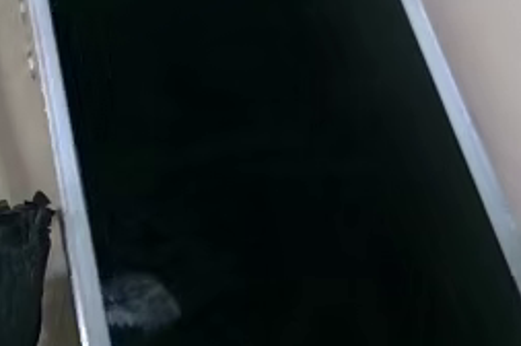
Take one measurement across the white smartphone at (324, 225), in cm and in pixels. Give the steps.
Real span: about 5.7 cm
Edge pixels: (72, 273), (501, 193)
Apparent span = sqrt((501 - 72)^2 + (273 - 193)^2) = 436 px
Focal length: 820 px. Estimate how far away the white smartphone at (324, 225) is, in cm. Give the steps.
Depth = focal length * real span / apparent span = 820 * 5.7 / 436 = 10.7 cm
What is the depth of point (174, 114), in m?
0.112
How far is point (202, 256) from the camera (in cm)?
10.2
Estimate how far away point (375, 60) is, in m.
0.119
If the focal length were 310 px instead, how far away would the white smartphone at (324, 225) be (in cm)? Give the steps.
Depth = focal length * real span / apparent span = 310 * 5.7 / 436 = 4.1 cm
